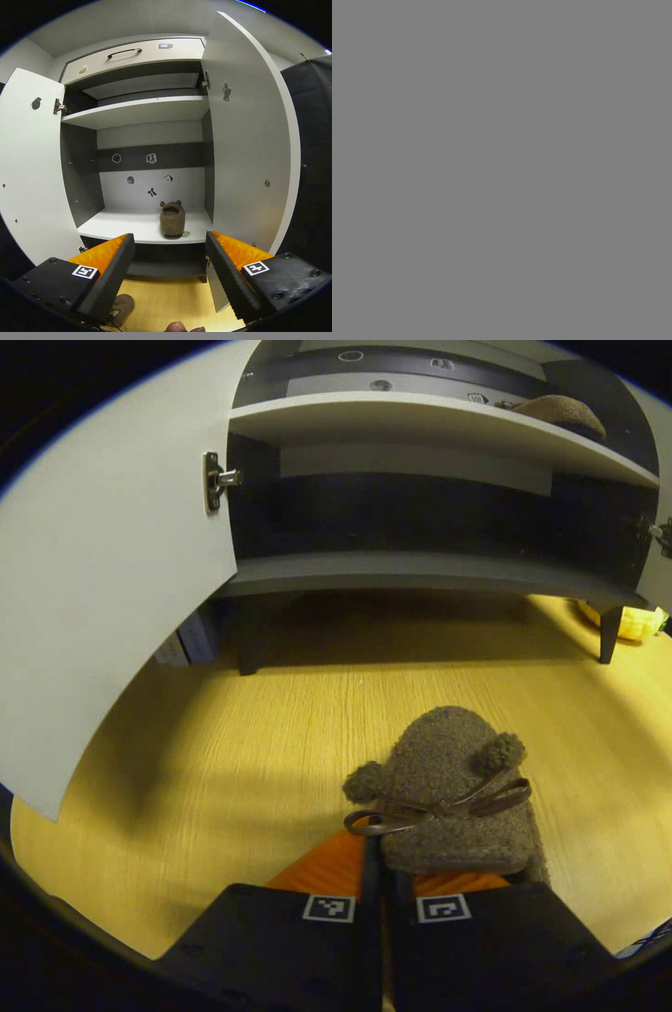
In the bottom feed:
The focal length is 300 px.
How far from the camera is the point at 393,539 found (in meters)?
0.358

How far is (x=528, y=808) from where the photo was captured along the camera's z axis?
0.329 ft

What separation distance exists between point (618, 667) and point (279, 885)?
474 mm

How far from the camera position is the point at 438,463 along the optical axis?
0.352m

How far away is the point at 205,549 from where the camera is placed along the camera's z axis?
19.8 cm

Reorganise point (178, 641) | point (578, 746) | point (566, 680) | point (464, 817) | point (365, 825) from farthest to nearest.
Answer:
point (178, 641) → point (566, 680) → point (578, 746) → point (365, 825) → point (464, 817)

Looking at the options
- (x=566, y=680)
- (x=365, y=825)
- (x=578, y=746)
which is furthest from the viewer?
(x=566, y=680)

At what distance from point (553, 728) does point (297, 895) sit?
275 millimetres

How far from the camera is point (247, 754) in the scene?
252 mm

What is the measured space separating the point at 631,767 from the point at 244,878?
356 millimetres

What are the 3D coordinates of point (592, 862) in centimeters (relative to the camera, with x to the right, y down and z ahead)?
(18.4, 16.3, 11.6)

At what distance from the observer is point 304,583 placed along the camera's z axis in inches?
9.84

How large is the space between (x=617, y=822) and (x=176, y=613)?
0.384 metres

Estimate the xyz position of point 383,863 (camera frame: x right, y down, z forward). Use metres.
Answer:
(0.015, 0.082, 0.094)

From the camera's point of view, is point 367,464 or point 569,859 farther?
point 367,464

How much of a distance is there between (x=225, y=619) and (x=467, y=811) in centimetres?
40.7

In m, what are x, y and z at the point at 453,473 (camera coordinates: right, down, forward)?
(0.175, -0.388, 0.361)

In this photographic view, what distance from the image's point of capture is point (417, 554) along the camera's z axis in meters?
0.291

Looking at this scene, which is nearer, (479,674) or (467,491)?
(479,674)

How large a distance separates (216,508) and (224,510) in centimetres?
1.9

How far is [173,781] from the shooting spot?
0.232 metres

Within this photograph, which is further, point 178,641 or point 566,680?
point 178,641

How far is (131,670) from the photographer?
0.134 meters
